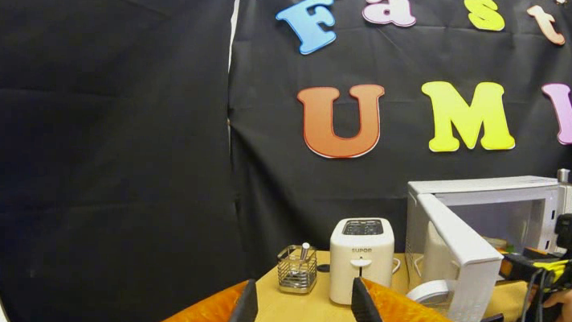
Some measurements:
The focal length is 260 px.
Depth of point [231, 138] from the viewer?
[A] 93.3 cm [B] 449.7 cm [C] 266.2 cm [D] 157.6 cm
A
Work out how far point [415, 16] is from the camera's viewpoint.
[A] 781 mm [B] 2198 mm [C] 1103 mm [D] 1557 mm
A
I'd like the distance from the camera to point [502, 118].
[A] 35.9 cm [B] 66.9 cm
B
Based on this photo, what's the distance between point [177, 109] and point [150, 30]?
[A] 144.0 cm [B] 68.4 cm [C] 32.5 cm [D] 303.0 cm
C
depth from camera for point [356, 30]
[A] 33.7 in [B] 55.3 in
A
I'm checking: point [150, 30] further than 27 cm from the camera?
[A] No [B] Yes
B
